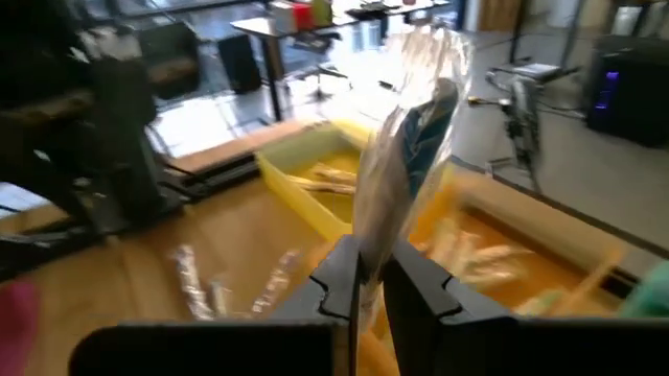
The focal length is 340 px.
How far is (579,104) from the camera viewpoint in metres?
2.773

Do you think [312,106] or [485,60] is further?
[485,60]

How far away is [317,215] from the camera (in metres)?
0.429

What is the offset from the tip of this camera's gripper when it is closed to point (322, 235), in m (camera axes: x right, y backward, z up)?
(-0.036, -0.341, -0.045)

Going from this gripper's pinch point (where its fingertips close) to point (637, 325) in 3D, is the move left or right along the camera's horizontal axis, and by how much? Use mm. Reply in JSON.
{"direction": "right", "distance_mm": 20}

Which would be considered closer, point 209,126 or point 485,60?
point 209,126

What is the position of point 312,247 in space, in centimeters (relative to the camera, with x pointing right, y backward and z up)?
(-3.8, -44.0, -7.7)

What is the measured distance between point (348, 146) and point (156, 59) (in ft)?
1.424

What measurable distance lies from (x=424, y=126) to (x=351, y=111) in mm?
2956

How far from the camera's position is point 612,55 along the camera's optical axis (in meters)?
2.235

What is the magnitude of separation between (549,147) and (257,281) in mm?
2412

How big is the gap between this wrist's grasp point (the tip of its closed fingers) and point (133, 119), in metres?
0.191

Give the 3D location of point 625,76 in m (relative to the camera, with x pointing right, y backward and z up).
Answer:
(1.874, -2.210, 0.730)

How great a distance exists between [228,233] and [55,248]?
8.92 inches

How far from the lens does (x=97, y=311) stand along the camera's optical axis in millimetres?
379

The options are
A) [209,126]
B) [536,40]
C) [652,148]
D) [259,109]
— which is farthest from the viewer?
[536,40]

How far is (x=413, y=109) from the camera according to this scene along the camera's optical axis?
83mm

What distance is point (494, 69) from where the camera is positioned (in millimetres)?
3412

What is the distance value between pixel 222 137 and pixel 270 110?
1.924ft

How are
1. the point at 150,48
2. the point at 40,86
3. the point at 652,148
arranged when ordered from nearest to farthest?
the point at 40,86
the point at 150,48
the point at 652,148

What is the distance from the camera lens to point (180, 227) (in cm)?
49.3

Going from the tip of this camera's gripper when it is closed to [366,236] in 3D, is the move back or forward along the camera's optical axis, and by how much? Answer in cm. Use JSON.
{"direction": "back", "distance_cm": 1.8}

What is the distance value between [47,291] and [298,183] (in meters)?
0.347

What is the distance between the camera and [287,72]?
3.555 metres

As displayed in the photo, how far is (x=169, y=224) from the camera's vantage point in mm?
502

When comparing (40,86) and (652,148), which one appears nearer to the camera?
(40,86)

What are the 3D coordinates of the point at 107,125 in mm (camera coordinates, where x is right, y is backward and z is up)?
(-149, -213, 39)
